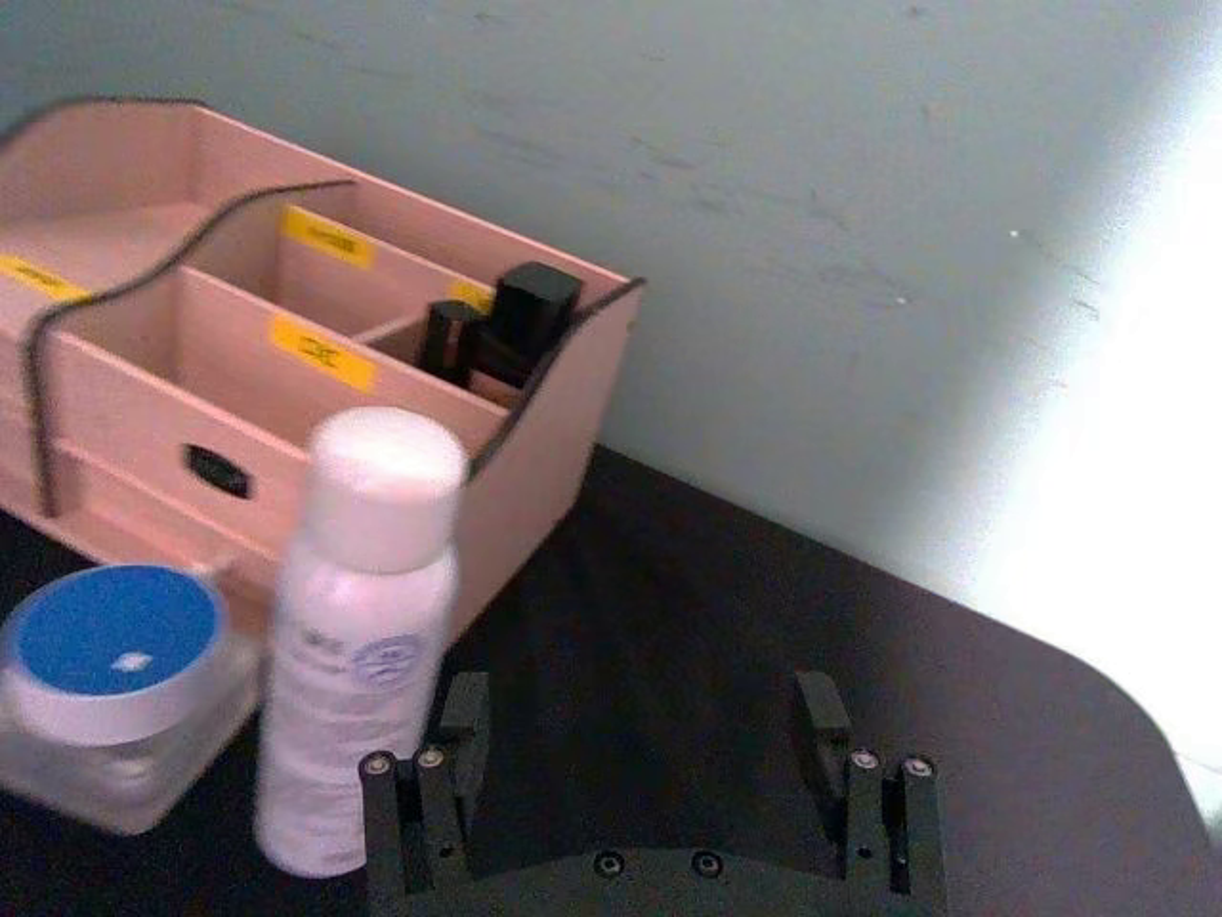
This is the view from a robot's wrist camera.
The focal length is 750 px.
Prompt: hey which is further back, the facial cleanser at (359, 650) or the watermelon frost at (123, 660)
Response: the watermelon frost

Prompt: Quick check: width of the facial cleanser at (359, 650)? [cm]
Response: roughly 4.3 cm

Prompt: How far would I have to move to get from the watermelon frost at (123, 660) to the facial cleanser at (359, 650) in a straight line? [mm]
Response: roughly 83 mm

